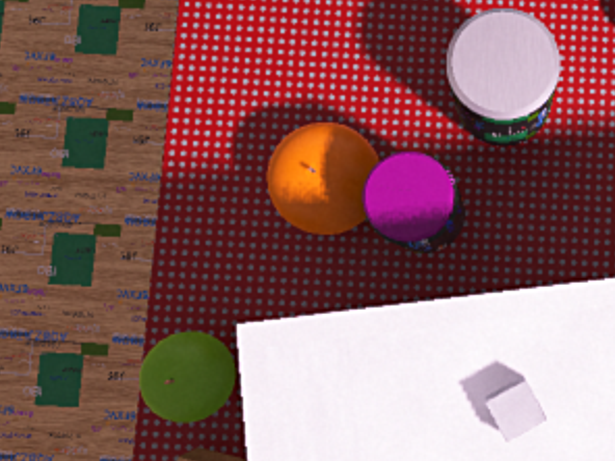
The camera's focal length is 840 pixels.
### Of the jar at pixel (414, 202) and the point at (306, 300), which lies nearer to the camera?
jar at pixel (414, 202)

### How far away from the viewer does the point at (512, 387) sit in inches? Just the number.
22.8

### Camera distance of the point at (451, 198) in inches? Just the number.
20.2

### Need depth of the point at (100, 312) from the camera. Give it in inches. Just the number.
62.6

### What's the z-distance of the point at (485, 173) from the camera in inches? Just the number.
24.8

